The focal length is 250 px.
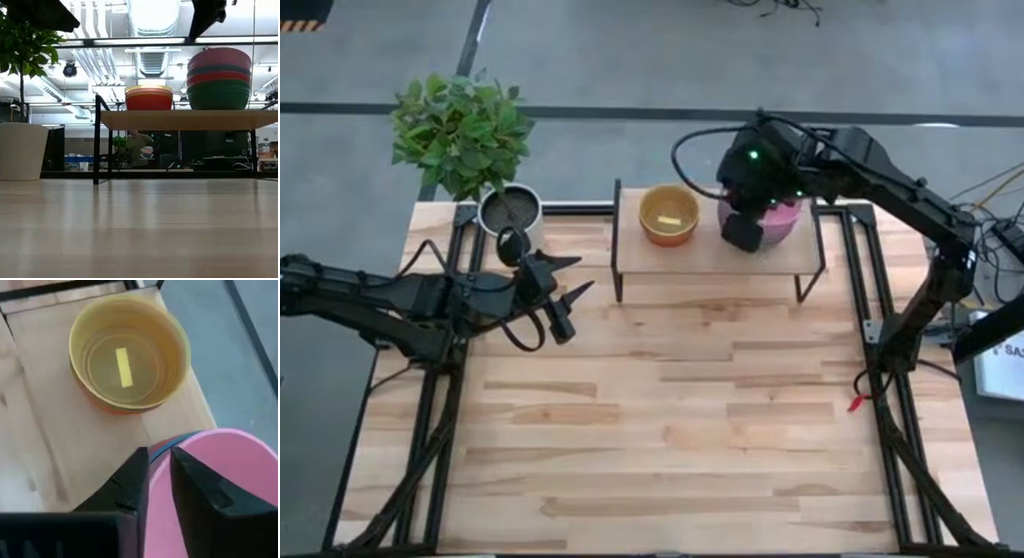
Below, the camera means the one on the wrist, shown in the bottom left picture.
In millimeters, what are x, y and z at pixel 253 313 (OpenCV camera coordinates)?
(789, -725, 1715)

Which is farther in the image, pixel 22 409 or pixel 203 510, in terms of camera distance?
pixel 22 409

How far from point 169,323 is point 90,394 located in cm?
11.4

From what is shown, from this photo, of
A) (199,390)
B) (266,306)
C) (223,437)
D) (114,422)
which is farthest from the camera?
(266,306)

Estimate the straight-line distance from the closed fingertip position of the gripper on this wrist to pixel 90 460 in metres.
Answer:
0.18

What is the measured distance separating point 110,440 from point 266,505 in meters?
0.23

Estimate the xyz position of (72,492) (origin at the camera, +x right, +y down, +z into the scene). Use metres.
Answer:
(-0.071, 0.078, 0.267)

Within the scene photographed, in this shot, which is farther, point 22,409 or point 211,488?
point 22,409

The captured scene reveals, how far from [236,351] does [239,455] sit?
5.148 ft

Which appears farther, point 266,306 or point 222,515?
point 266,306

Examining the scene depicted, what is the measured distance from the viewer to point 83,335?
9.99 inches

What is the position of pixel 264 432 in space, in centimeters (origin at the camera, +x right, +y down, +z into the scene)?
(76.3, 8.2, 151.9)

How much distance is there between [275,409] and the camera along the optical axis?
1.58 meters

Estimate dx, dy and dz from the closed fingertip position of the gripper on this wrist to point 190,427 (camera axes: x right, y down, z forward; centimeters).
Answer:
(5.3, -0.8, 20.4)

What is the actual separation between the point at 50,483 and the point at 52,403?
0.572ft

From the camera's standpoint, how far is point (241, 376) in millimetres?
1572

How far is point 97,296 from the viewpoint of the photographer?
12.69 inches

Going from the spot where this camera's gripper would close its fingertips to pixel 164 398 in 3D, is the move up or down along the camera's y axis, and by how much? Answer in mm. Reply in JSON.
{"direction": "up", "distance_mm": 38}

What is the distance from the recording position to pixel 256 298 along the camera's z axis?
175.0 cm

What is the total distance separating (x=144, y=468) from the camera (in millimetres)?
83

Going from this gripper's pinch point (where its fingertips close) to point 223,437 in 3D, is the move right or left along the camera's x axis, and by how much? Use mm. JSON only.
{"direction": "right", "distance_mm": 55}

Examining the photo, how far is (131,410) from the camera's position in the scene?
0.24m

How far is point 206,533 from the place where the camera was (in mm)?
68

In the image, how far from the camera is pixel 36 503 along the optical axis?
0.39m

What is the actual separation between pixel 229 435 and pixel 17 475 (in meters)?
0.33

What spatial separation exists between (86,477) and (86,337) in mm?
148

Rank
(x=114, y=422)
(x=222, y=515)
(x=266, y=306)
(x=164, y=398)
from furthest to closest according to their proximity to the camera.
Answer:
(x=266, y=306), (x=114, y=422), (x=164, y=398), (x=222, y=515)
